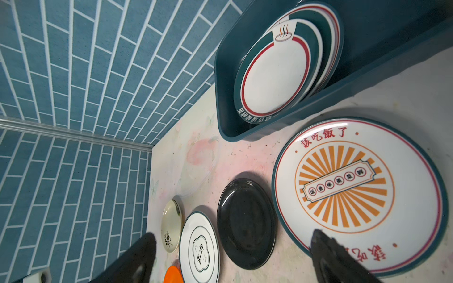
The gripper lines up with the teal-banded plate seen at <279, 69> by moving to the right.
Which way the matching plate seen at <364, 190> moves to reach the teal-banded plate seen at <279, 69>, left or right in the image: left.
For the plastic bin seen at <397, 31> to end up where the teal-banded plate seen at <279, 69> is, the camera-frame move is 12cm to the left, 0cm down and 10cm forward.
the matching plate seen at <364, 190> is the destination; in depth from the camera, the teal-banded plate seen at <279, 69> goes closer
The way the teal-banded plate seen at <279, 69> must go, vertically in the frame, to land at the matching plate seen at <364, 190> is down.
